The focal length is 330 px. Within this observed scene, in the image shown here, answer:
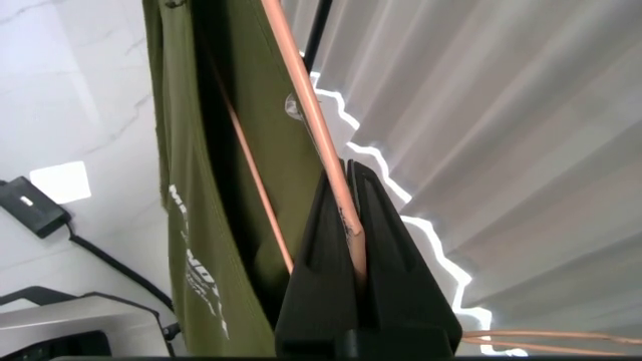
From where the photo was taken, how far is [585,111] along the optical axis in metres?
0.79

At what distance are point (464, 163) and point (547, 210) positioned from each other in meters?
0.29

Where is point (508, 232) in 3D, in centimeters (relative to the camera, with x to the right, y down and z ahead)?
(62.0, 17.5, 105.2)

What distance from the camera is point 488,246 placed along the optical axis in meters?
1.13

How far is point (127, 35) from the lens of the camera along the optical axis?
1636 millimetres

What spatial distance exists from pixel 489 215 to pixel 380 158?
1.806 feet

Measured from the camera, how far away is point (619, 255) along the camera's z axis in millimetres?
793

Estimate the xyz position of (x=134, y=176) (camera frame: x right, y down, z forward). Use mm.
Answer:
(-691, -7, 1203)

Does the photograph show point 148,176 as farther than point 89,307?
Yes

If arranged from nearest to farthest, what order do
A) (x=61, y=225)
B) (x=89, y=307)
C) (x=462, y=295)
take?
(x=89, y=307)
(x=61, y=225)
(x=462, y=295)

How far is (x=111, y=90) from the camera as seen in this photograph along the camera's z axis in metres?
1.41

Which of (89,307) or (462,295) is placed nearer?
(89,307)

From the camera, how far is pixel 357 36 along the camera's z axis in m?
1.41

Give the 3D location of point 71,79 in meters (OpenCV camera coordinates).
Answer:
(-1.075, -0.430, 1.384)

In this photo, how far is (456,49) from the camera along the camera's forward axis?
1.04 m

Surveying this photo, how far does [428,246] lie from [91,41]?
1829 mm

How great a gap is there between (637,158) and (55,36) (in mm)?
2197

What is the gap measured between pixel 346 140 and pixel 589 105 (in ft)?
3.07

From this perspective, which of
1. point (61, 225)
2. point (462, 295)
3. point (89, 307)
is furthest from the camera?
point (462, 295)

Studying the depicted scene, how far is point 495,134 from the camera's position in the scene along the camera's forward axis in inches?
39.70

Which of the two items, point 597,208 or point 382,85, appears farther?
point 382,85

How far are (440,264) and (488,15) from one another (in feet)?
2.95

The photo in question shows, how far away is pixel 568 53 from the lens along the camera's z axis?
0.78m
